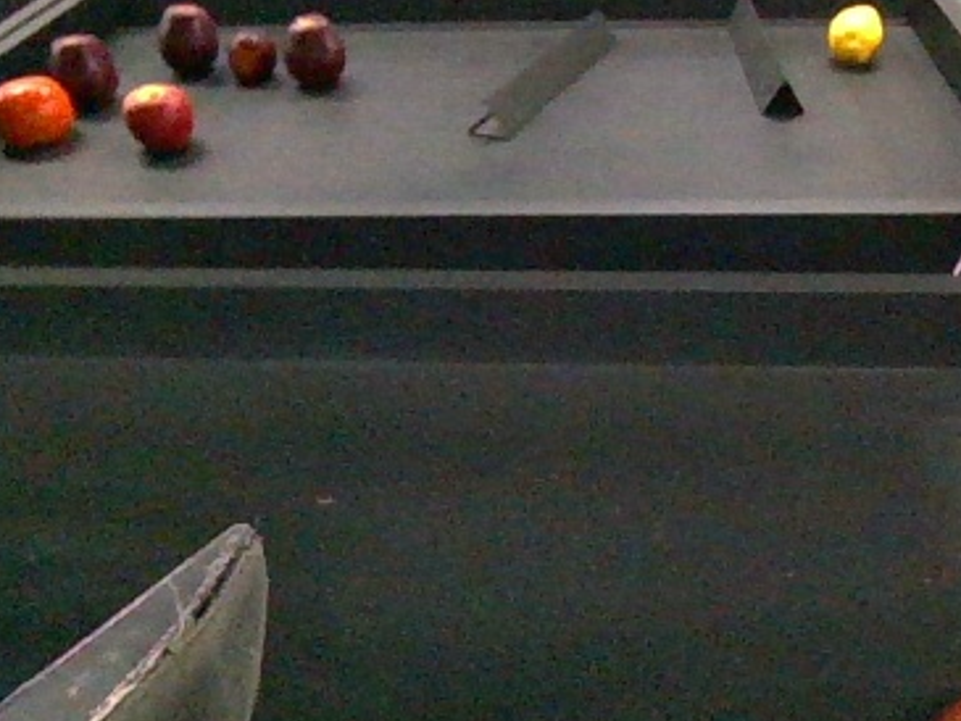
Edge to edge, the apple spans 7.1 centimetres.
